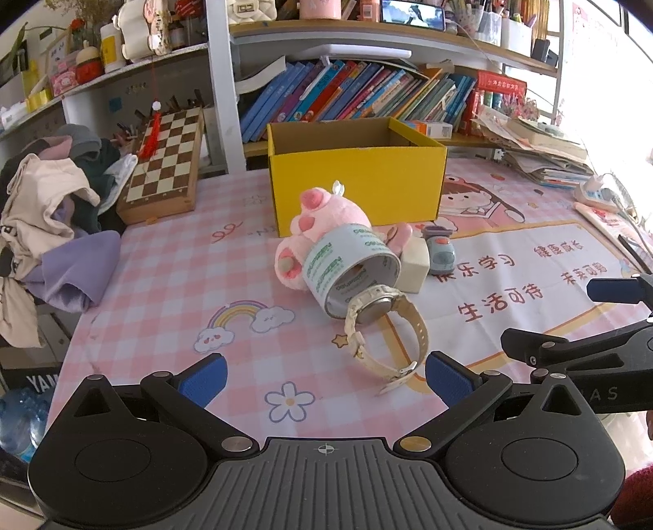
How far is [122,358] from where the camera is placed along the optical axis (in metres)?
0.258

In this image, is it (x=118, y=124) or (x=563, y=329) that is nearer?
(x=563, y=329)

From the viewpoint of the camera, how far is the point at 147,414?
0.263 feet

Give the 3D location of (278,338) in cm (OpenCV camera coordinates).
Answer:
(-4.7, 5.4, 28.1)

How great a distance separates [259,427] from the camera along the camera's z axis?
21.4cm

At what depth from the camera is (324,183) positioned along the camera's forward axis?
1.208 ft

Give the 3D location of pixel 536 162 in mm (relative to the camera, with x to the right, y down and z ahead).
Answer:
(498, -282, 561)

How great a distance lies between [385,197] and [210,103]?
1.656 ft

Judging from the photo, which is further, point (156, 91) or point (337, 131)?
point (156, 91)

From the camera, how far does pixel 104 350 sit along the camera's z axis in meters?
0.263

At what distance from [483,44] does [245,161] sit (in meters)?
0.658

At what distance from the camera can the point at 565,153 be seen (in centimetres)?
52.6

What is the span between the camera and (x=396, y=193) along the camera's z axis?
1.295 feet

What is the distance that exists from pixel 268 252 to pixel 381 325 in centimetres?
17.8

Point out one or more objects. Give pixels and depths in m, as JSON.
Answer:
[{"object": "open yellow box", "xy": [359, 175], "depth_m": 0.368}, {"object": "grey toy car", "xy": [439, 251], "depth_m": 0.323}, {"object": "pink plush pig", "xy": [323, 220], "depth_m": 0.282}, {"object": "cream wristwatch", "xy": [384, 326], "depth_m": 0.290}, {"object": "chessboard", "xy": [167, 163], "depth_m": 0.476}, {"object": "cream block", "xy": [414, 265], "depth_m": 0.299}]

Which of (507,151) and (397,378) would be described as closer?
(397,378)

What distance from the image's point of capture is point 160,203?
1.476ft

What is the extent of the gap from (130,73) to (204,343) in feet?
2.803
